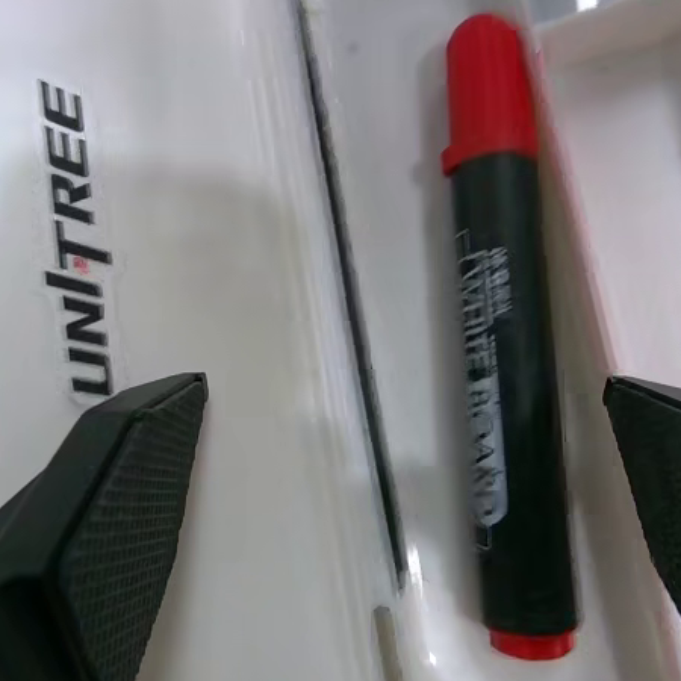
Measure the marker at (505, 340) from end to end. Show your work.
Real size ~ 12.2 cm
Edge pixels: (479, 15), (531, 658)
Size in pixels = sqrt((531 - 479)**2 + (658 - 15)**2) = 645 px
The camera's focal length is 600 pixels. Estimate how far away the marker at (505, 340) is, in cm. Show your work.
Distance = focal length * real size / size in pixels = 600 * 12.2 / 645 = 11.3 cm
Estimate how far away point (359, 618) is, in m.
0.113
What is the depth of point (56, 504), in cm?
6.5
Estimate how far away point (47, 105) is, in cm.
9.5
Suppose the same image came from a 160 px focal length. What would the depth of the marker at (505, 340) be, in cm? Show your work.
Distance = focal length * real size / size in pixels = 160 * 12.2 / 645 = 3.0 cm
